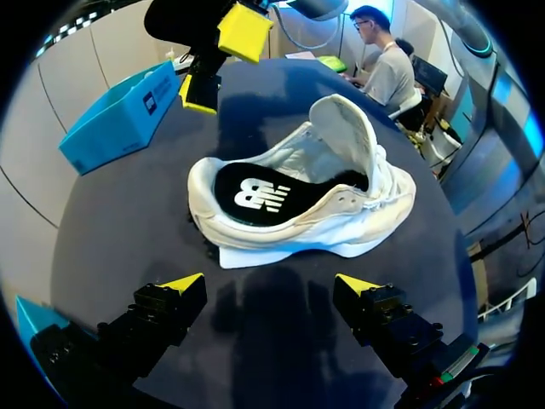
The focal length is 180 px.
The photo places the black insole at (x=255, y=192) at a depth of 16 centimetres.
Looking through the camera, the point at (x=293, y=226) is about 13 centimetres away.
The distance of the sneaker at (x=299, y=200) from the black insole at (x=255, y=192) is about 4 centimetres.
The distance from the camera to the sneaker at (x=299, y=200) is 18 centimetres.
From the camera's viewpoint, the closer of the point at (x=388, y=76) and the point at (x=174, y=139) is the point at (x=174, y=139).
